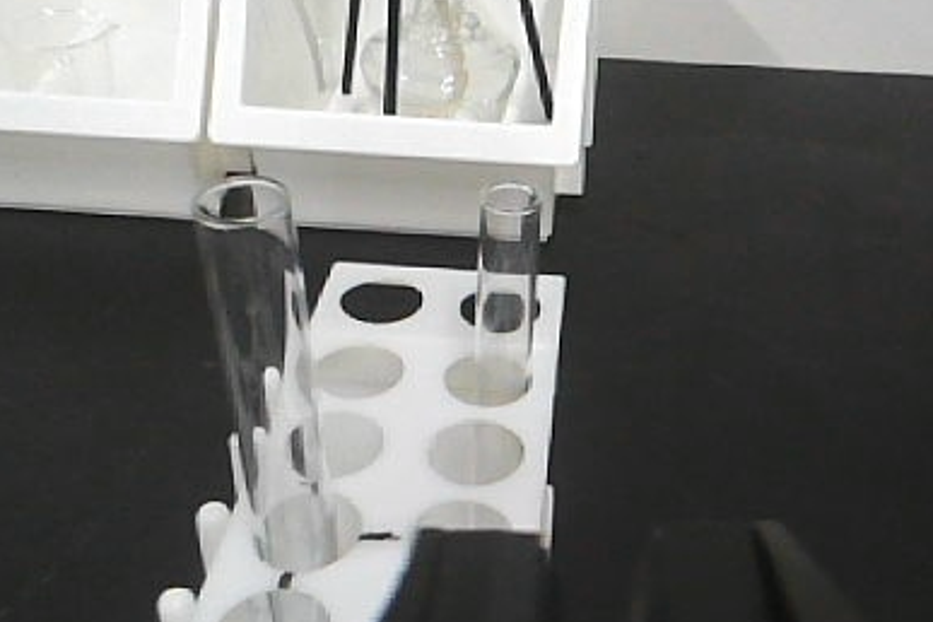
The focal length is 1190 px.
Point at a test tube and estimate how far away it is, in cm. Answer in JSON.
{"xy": [247, 235], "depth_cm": 21.9}
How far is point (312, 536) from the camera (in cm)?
25.9
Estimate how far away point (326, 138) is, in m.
0.50
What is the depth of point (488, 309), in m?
0.30
